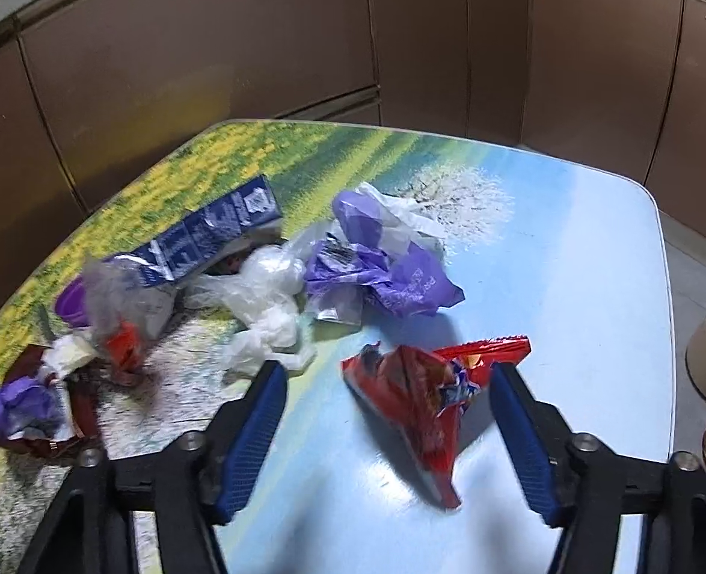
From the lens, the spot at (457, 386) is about 5 in away.
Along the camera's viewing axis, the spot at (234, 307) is 8 in out.
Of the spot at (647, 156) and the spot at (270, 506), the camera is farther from the spot at (647, 156).
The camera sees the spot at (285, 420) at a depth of 7 in.
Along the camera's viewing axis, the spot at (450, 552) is 5 in out.
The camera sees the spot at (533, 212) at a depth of 10 in.
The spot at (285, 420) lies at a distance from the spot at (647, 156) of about 43 in.
